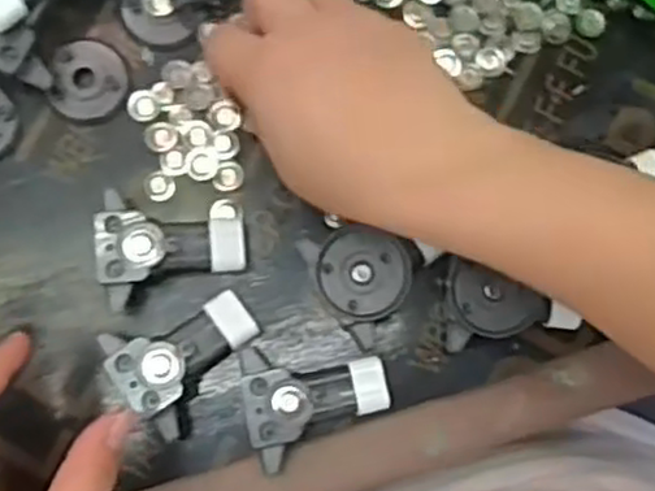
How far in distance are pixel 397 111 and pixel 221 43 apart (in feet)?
0.257

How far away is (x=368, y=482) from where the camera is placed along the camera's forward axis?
40.4 centimetres

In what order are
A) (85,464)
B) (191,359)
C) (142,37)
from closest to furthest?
1. (85,464)
2. (191,359)
3. (142,37)

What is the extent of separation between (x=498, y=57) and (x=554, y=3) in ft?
0.134

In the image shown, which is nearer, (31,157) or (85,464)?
(85,464)

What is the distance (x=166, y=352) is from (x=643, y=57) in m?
0.274

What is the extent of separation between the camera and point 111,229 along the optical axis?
1.325ft

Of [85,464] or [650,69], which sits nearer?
[85,464]

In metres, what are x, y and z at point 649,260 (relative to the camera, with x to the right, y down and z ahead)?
(0.124, 0.006, 0.334)

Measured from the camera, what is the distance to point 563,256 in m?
0.347

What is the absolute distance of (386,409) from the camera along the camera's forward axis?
1.334 feet

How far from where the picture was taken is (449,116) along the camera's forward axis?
0.350 m

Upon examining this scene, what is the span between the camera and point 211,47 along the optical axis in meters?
0.372

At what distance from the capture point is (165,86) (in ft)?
1.445

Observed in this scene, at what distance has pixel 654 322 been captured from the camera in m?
0.337

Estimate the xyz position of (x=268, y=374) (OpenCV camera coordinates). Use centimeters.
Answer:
(-2.6, 5.8, 39.5)

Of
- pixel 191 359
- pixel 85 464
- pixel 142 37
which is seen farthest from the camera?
pixel 142 37

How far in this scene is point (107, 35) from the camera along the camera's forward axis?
44.4cm

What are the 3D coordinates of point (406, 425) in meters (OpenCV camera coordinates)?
(0.036, 0.083, 0.405)

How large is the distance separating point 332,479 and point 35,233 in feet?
0.597

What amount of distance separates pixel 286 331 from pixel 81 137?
5.39 inches

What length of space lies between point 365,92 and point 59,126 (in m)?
0.168
